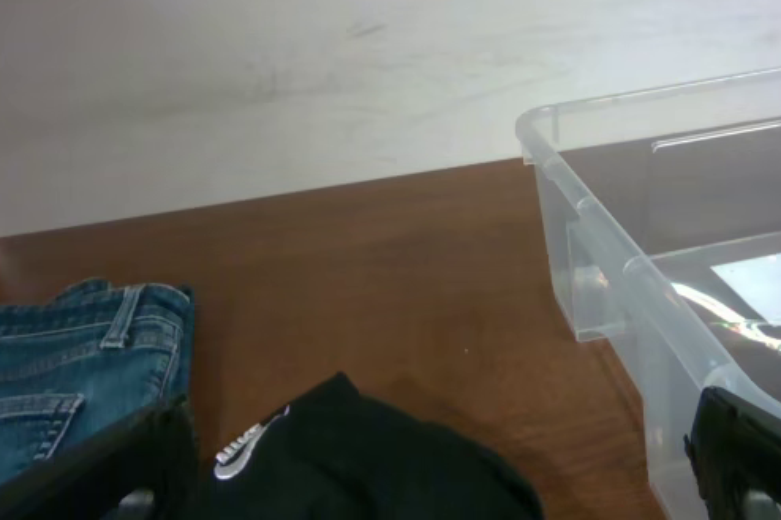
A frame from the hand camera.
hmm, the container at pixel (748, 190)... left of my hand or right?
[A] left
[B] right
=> [B] right
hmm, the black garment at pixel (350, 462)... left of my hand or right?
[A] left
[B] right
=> [A] left
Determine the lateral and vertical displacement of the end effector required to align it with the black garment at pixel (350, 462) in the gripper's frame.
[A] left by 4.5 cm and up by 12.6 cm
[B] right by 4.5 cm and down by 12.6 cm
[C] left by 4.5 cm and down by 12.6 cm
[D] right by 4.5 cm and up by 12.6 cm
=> [C] left by 4.5 cm and down by 12.6 cm
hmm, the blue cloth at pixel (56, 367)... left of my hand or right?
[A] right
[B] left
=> [B] left
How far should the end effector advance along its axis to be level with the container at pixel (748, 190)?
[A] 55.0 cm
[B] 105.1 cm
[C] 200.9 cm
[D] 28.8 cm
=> [D] 28.8 cm
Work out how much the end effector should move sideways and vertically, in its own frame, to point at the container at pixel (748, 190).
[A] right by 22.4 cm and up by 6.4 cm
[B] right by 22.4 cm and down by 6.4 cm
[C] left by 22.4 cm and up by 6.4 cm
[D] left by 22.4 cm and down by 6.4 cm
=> [B] right by 22.4 cm and down by 6.4 cm
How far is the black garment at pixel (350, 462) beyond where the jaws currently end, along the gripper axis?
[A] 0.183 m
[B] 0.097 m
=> [B] 0.097 m
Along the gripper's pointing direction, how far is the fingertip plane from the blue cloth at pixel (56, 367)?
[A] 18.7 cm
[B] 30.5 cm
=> [A] 18.7 cm
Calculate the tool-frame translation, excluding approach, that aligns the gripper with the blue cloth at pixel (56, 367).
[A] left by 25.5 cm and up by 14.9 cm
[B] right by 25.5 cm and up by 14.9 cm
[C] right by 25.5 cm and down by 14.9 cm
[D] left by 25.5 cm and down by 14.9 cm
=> [D] left by 25.5 cm and down by 14.9 cm
